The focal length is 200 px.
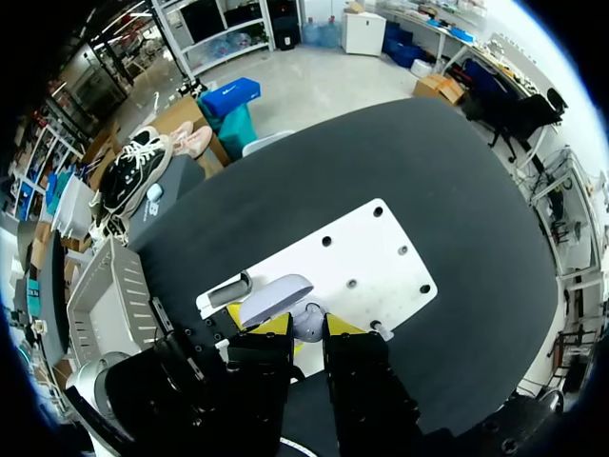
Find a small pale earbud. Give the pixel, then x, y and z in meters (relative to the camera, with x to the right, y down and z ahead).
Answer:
(306, 322), at (-0.001, 0.049, 0.110)

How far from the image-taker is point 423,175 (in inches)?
11.03

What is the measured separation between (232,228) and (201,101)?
1175 millimetres

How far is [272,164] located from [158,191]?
401 millimetres

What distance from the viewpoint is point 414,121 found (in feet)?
1.04

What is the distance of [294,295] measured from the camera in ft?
0.34

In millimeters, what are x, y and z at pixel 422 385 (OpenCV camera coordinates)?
(164, 210, 196)

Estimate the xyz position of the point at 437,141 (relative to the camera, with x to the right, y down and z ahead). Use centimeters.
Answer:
(25.2, -19.1, 30.0)

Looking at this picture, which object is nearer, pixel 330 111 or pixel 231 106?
pixel 231 106

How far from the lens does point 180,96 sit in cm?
93.3

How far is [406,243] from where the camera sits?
0.806 feet

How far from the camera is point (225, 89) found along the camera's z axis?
35.37 inches

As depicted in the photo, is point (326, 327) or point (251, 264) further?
point (251, 264)

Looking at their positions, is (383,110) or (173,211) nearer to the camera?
(173,211)

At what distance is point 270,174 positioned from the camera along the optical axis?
0.976 feet

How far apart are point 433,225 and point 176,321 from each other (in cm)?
41.9

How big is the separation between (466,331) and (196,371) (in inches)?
13.55

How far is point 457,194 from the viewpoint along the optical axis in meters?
0.27
